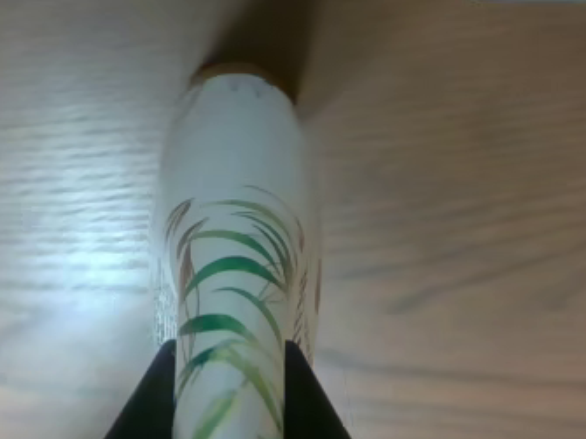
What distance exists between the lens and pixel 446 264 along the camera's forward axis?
0.908 feet

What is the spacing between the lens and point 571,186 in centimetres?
26.1

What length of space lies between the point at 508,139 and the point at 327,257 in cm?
9.3

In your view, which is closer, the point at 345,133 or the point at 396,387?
the point at 345,133

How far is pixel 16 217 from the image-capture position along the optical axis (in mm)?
252

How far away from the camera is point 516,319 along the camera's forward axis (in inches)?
11.58

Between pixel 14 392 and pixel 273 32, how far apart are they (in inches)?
9.36

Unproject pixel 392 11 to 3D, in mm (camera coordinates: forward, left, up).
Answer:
(219, -38, 80)

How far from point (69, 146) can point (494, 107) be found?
0.180 metres

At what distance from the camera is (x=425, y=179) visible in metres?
0.255

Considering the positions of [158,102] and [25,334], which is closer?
[158,102]

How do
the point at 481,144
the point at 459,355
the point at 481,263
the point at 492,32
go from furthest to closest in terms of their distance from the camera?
the point at 459,355
the point at 481,263
the point at 481,144
the point at 492,32

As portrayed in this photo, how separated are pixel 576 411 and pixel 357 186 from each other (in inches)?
7.14

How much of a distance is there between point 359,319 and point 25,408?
0.191 m

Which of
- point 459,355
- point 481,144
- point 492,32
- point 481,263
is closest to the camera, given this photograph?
point 492,32

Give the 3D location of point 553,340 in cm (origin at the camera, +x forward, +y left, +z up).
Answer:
(30.1, -12.7, -5.9)

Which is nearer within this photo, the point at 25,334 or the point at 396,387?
the point at 25,334

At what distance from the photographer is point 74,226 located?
0.256 meters

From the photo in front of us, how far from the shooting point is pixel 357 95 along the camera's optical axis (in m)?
0.235

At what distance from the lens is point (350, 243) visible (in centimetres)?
26.8

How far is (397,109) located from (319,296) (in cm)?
9.8

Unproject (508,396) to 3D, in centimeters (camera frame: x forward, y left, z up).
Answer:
(31.8, -11.1, -9.2)

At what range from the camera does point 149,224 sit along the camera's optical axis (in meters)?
0.258
